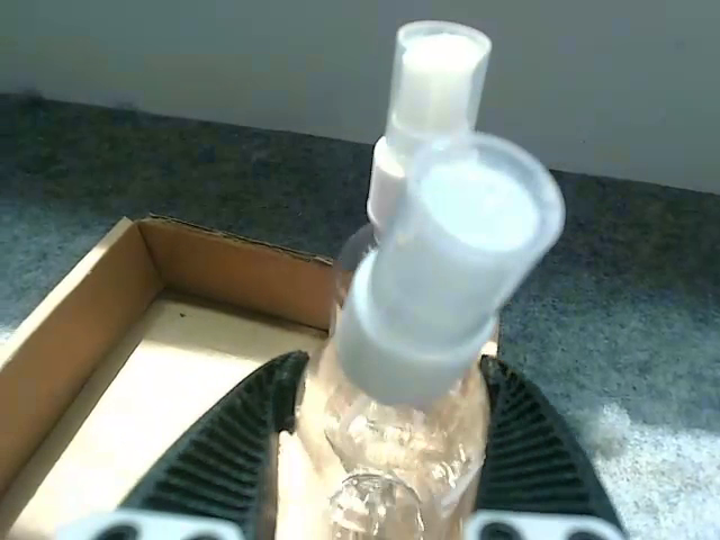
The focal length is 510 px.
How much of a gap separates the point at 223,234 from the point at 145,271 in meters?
0.040

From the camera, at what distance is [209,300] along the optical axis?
0.747ft

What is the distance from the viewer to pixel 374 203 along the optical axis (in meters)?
0.116

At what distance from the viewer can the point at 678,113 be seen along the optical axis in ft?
0.933

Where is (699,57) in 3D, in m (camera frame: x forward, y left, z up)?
(0.261, -0.169, 0.110)

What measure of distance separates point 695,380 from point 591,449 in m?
0.066

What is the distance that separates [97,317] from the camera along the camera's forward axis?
0.635ft

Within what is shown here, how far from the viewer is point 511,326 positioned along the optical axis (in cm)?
23.5

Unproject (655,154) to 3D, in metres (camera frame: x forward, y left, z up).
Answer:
(0.304, -0.169, 0.069)

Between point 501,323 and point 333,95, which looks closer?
point 501,323

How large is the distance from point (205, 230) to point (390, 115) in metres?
0.126

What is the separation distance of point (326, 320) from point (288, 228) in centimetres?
6.9

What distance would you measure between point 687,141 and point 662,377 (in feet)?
0.502

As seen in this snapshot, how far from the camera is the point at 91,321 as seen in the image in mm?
191

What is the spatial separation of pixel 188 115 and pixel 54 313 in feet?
0.624

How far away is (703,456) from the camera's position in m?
0.200

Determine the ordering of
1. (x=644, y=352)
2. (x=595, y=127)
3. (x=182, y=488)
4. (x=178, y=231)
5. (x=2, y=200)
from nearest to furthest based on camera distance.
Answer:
(x=182, y=488)
(x=178, y=231)
(x=644, y=352)
(x=2, y=200)
(x=595, y=127)

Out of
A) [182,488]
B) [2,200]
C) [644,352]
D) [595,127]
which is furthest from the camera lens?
[595,127]

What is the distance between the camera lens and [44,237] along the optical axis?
0.248 metres

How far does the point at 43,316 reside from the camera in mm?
170

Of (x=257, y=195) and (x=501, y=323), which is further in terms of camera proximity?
(x=257, y=195)

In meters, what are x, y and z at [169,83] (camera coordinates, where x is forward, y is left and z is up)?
(0.310, 0.123, 0.114)

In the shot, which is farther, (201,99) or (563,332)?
(201,99)
